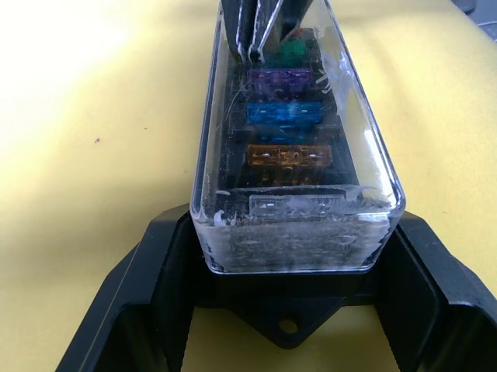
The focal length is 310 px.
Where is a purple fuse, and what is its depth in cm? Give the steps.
Position in the image: (268, 80)
Opposite edges: (251, 82), (311, 82)
Size in the image = 311 - 251 = 60 px
True size ≈ 1.7 cm
Distance from the camera = focal length · true size / size in the image = 310 · 1.7 / 60 = 8.8 cm
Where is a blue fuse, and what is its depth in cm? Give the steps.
Position in the image: (304, 112)
Opposite edges: (246, 114), (321, 112)
Size in the image = √((321 - 246)² + (114 - 112)²) = 75 px
True size ≈ 2.0 cm
Distance from the camera = focal length · true size / size in the image = 310 · 2.0 / 75 = 8.3 cm
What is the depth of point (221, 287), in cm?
7.4
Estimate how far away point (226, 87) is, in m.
0.087
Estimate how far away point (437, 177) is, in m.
0.116
